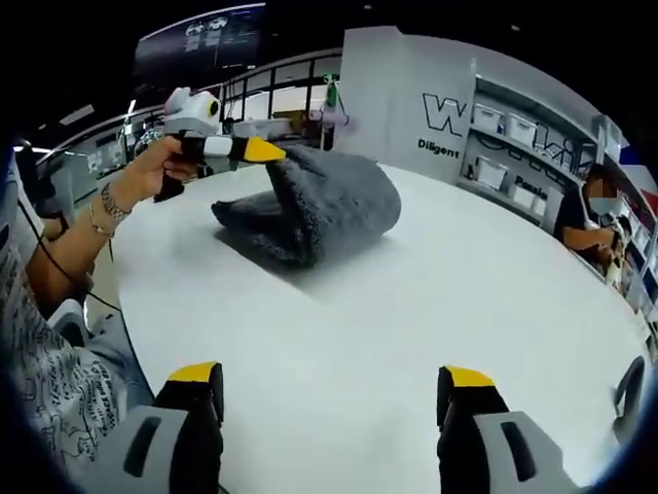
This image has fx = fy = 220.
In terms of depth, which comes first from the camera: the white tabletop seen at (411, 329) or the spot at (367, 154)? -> The white tabletop seen at (411, 329).
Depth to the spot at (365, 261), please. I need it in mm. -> 287 mm.
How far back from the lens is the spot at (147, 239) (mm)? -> 292 mm.
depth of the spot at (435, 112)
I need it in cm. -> 185.3 cm.
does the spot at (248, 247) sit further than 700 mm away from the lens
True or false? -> False.
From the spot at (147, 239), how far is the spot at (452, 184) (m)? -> 2.722 m.
